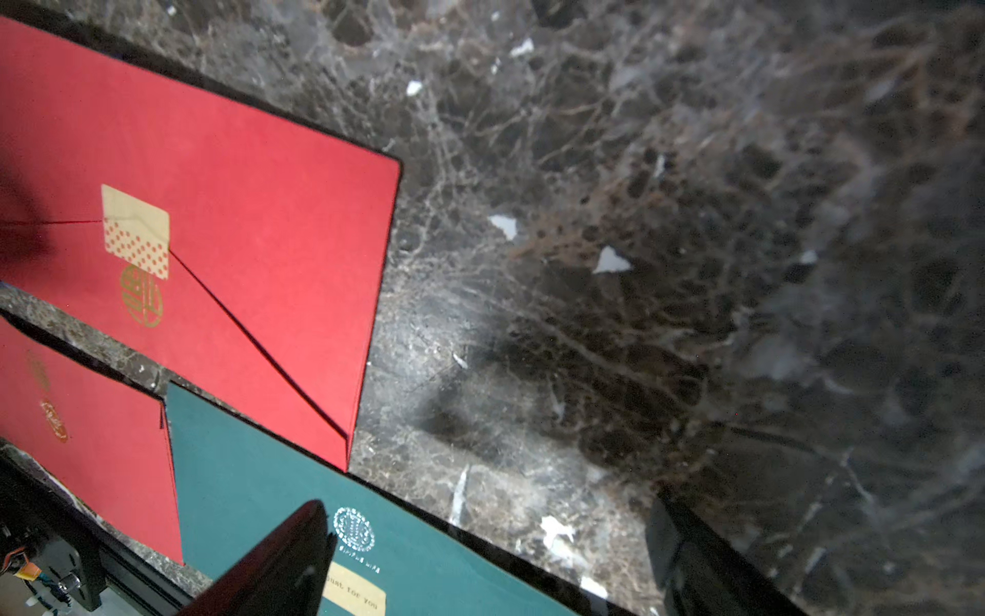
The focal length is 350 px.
What planar nudge makes the fingers point straight at the red envelope at (x=237, y=289)? Report lengths in millimeters. -> Correction is 95mm to the left and 38mm up.
how much to nudge the hand left or right for the green envelope at (x=244, y=480)
Report lengths in millimeters. -> 116mm to the left to line up with the green envelope at (x=244, y=480).
How far in front of the tool tip does the green envelope at (x=244, y=480) sit along the tool axis, ignoring sideways offset? Report lengths in millimeters. -> Still 50mm.
Tell me the distance from the camera to the red envelope at (x=237, y=289). Report lengths in millimeters. -> 130mm from the camera.
